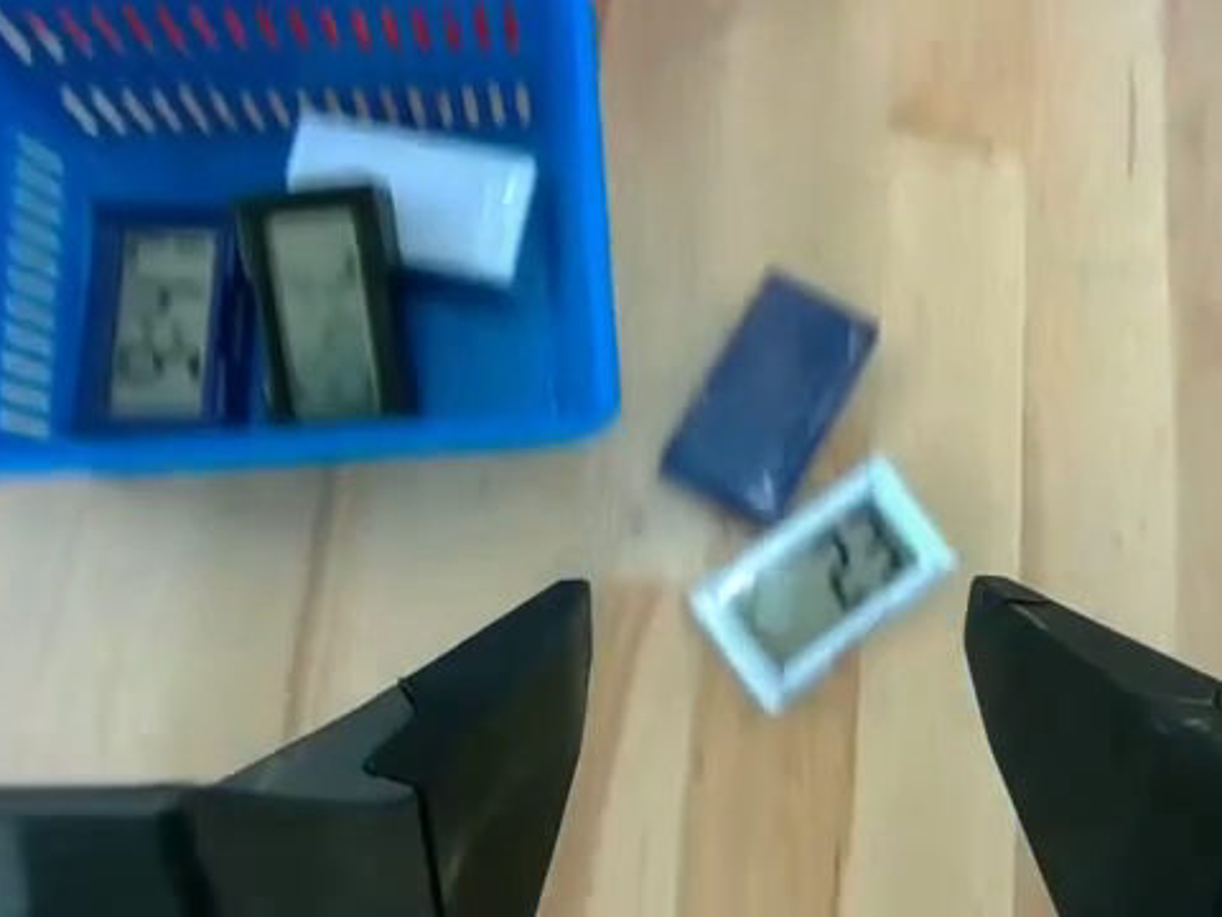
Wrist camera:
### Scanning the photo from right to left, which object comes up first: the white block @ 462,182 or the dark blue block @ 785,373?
The dark blue block.

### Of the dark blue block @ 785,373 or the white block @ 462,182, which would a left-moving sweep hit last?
The white block.

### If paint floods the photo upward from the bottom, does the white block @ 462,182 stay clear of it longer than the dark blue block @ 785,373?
Yes.

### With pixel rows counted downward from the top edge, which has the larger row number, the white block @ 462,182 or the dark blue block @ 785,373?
The dark blue block.

